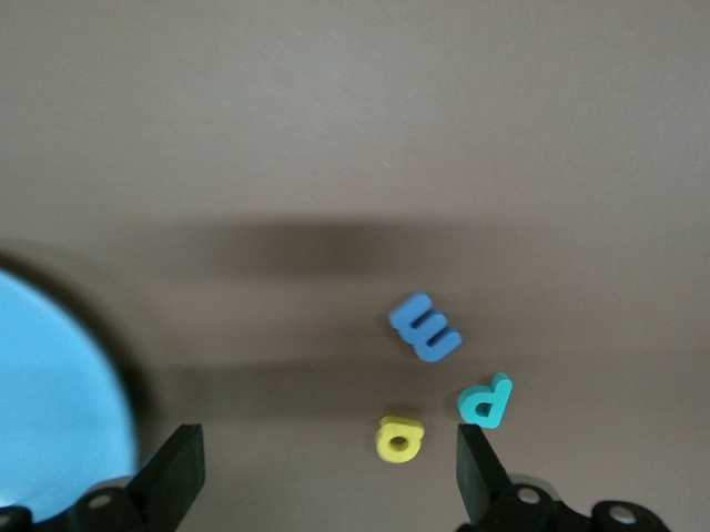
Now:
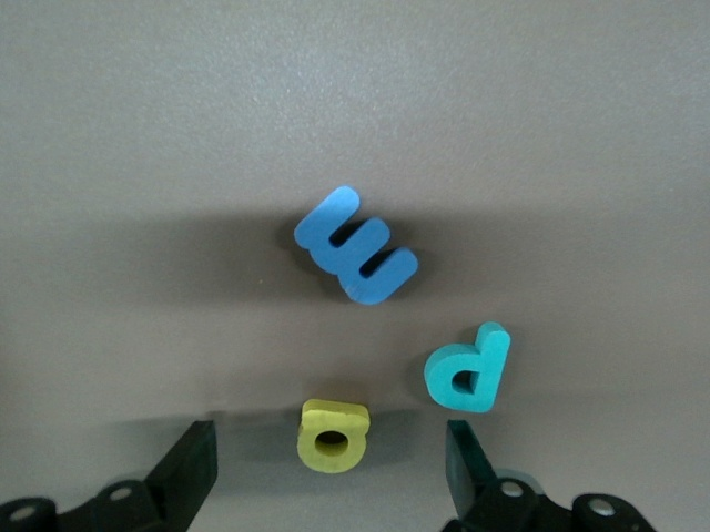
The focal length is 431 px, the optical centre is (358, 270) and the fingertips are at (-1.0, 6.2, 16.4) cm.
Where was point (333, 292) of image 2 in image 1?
[408, 352]
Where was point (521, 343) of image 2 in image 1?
[519, 387]
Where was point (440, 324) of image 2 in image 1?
[470, 373]
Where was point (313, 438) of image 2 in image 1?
[387, 440]
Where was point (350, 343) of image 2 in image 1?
[415, 382]
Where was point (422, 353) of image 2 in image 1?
[458, 390]
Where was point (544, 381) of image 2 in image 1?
[531, 410]
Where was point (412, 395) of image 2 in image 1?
[450, 415]
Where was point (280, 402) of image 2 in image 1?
[368, 417]
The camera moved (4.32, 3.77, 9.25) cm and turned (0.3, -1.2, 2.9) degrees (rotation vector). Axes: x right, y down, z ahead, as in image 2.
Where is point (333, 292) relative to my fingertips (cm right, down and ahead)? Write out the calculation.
Match in image 1: (408, 352)
Lens distortion: small
Corrected for the turn = (408, 352) rotated by (-0.3, 1.2, -2.9) degrees = (421, 352)
Shift in x = 421 − 333 = 88 px
Pixels from centre = 421 − 358 = 63 px
Depth = (focal length × move right − pixels from centre × move ahead) / shift = (431 × 4.32 − 63 × 9.25) / 88 = (1861.92 − 582.75) / 88 = 1279.17 / 88 = 14.5 cm
Right of the camera = (x − centre x) × depth / focal length = (333 − 358) × 14.5 / 431 = -0.8 cm
Down from the camera = (y − centre y) × depth / focal length = (292 − 270) × 14.5 / 431 = 0.7 cm
From the fingertips = (right, down, depth) − fingertips = (-0.8, 0.7, 14.5) − (-1.0, 6.2, 16.4) = (0.2, -5.5, -1.9) cm
Between the fingers? no
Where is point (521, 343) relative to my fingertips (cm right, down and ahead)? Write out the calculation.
Match in image 1: (519, 387)
Lens distortion: small
Corrected for the turn = (519, 387) rotated by (-0.3, 1.2, -2.9) degrees = (535, 382)
Shift in y = 382 − 343 = 39 px
Pixels from centre = 382 − 270 = 112 px
Depth = (focal length × move down − pixels from centre × move ahead) / shift = (431 × 3.77 − 112 × 9.25) / 39 = (1624.87 − 1036) / 39 = 588.87 / 39 = 15.1 cm
Right of the camera = (x − centre x) × depth / focal length = (521 − 358) × 15.1 / 431 = 5.7 cm
Down from the camera = (y − centre y) × depth / focal length = (343 − 270) × 15.1 / 431 = 2.6 cm
From the fingertips = (right, down, depth) − fingertips = (5.7, 2.6, 15.1) − (-1.0, 6.2, 16.4) = (6.7, -3.6, -1.3) cm
Between the fingers? no
